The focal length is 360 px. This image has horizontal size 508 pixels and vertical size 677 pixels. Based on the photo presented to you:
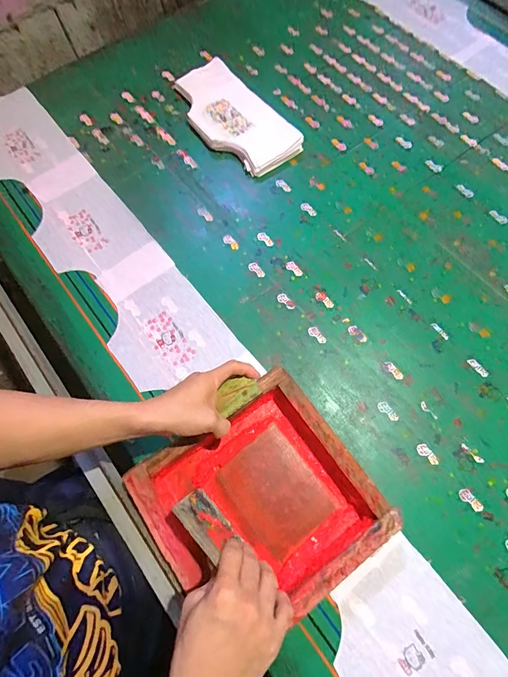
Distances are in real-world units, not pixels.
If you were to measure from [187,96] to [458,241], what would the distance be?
23.65 inches

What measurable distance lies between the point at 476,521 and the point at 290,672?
298mm

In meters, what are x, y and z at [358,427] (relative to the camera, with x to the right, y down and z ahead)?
(0.151, 0.129, 0.521)

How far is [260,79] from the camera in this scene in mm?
758

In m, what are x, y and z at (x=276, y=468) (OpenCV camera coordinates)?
(0.032, 0.182, 0.501)

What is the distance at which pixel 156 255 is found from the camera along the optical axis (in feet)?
2.040

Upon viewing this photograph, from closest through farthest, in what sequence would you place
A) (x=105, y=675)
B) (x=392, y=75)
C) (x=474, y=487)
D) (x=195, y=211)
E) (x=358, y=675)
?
1. (x=105, y=675)
2. (x=358, y=675)
3. (x=474, y=487)
4. (x=195, y=211)
5. (x=392, y=75)

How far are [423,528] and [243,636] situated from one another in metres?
0.289

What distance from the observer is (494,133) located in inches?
27.70

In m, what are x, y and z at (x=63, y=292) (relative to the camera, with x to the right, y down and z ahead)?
(-0.313, -0.076, 0.592)

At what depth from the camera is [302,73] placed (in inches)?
30.81

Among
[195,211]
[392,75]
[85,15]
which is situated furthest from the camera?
[85,15]

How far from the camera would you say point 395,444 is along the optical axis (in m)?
0.512

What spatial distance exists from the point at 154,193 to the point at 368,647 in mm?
763

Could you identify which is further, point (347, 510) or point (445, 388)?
point (445, 388)

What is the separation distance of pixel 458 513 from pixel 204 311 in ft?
1.521

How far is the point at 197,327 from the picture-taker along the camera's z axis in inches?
22.58

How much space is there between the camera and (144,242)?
631mm

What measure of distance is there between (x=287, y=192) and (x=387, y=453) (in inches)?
18.90

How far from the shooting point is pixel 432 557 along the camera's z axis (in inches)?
18.25

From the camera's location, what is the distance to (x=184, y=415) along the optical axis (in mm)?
419

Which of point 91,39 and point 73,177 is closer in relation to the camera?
point 73,177

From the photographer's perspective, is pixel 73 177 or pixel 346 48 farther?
pixel 346 48
